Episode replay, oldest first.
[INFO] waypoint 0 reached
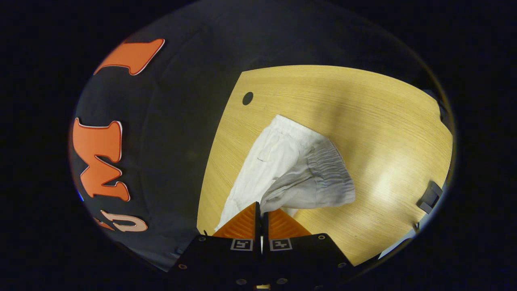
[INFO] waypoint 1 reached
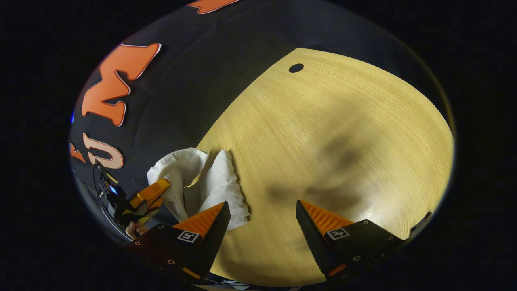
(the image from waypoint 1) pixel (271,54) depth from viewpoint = 37.2 centimetres
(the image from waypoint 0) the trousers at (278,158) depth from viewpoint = 29.5 centimetres
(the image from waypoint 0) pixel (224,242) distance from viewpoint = 6.0 centimetres
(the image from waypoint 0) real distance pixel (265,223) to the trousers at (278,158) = 21.1 centimetres
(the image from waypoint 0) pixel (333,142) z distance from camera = 21.8 centimetres
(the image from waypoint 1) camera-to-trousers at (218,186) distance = 30.4 centimetres
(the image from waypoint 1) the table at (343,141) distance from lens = 18.8 centimetres
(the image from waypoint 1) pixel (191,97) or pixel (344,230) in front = pixel (344,230)
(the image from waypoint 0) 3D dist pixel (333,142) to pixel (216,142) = 45.9 centimetres
